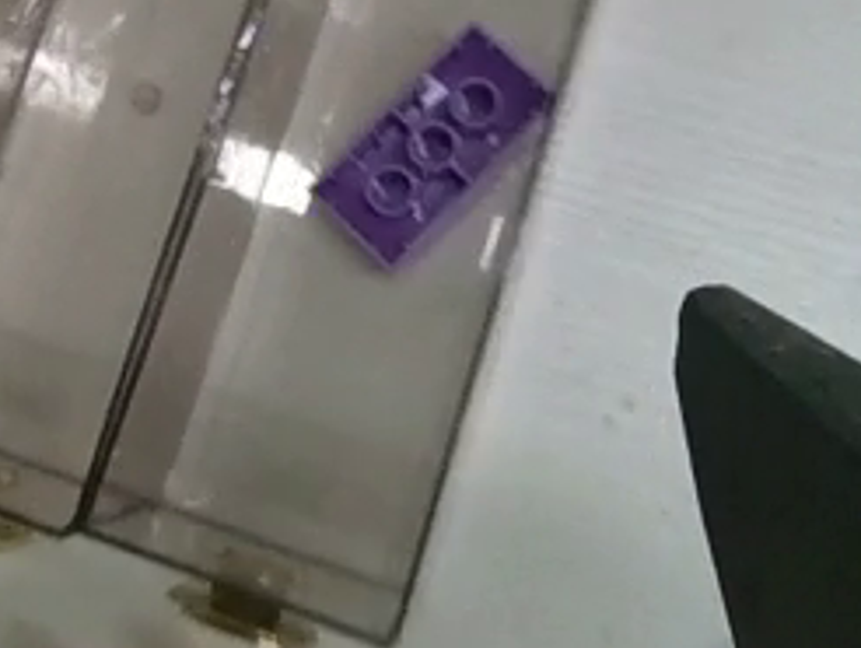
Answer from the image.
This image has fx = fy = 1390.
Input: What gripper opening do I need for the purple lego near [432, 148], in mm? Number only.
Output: 29
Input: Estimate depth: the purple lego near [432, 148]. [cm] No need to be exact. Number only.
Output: 36
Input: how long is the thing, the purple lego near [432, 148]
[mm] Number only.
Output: 63
